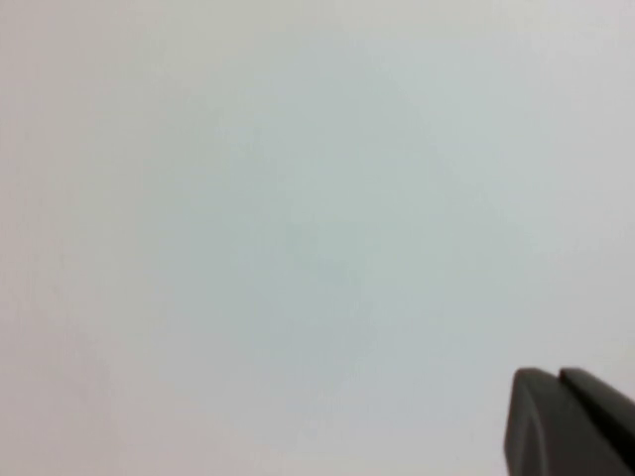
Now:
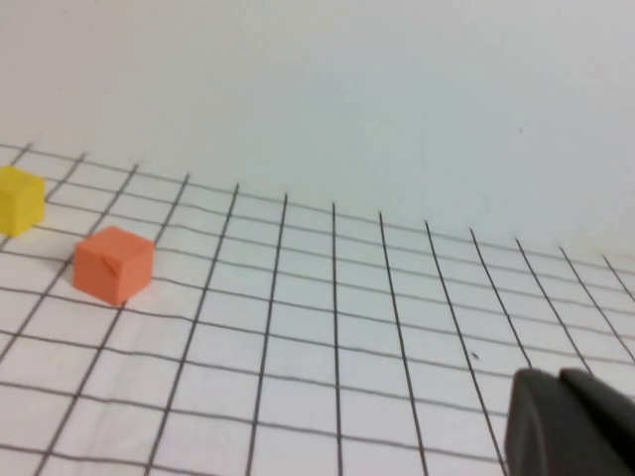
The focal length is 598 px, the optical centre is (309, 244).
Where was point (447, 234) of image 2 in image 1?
out of view
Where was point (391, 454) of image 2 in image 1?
out of view
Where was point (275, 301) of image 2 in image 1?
out of view
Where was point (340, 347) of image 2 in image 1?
out of view
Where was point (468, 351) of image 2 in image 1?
out of view
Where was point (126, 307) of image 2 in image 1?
out of view
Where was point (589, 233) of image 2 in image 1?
out of view
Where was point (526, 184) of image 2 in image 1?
out of view
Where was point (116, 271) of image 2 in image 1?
out of view
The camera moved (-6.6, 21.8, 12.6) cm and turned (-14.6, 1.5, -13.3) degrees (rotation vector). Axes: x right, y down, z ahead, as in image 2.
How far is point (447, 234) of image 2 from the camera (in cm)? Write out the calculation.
Match in image 1: out of view, so can't triangulate
Depth by eye ≈ 61.4 cm
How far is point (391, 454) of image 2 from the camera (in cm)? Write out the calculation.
Match in image 1: out of view, so can't triangulate
Depth by eye ≈ 35.2 cm
